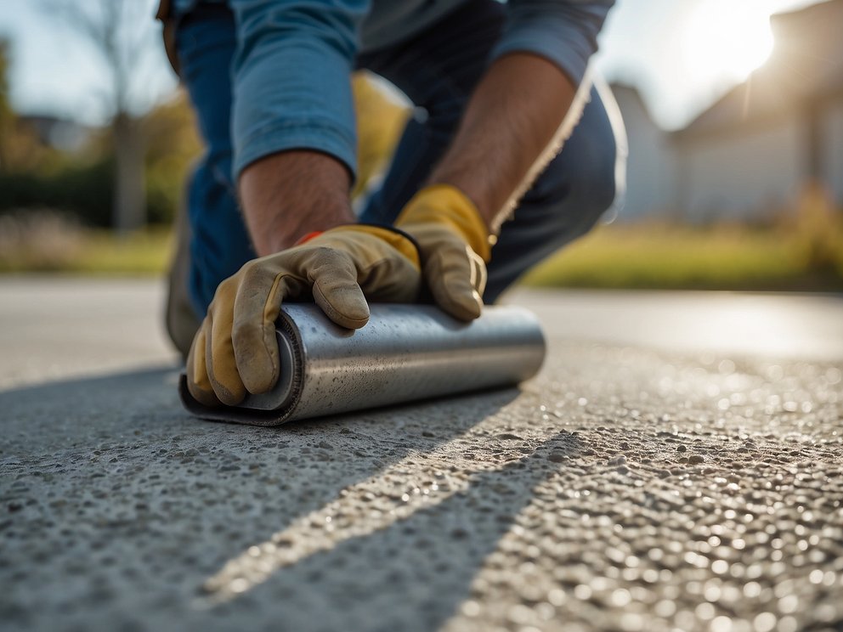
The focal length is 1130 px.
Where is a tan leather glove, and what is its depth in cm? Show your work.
Location: (291, 277)
Edge pixels: (186, 372), (403, 236)
Apparent size = sqrt((403 - 186)**2 + (372 - 236)**2) = 256 px
Real size ~ 18.9 cm
Distance = focal length * real size / apparent size = 1130 * 18.9 / 256 = 83.4 cm
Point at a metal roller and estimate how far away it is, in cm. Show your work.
Location: (386, 362)
Edge pixels: (182, 396), (540, 334)
Apparent size = sqrt((540 - 182)**2 + (396 - 334)**2) = 363 px
Real size ~ 28.4 cm
Distance = focal length * real size / apparent size = 1130 * 28.4 / 363 = 88.4 cm
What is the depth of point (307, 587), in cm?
60.5
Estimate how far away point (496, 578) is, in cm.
61.4
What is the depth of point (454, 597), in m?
0.599
